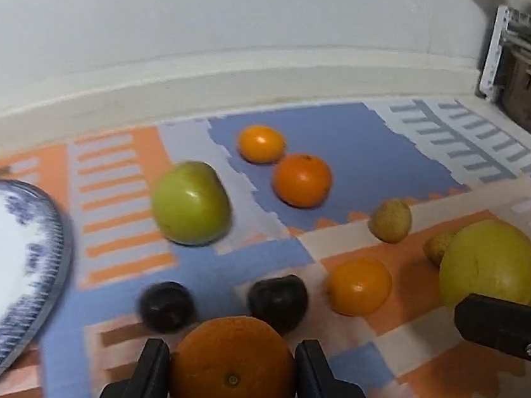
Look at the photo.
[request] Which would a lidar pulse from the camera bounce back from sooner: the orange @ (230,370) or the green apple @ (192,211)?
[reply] the orange
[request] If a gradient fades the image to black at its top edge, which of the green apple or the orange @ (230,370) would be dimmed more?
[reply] the green apple
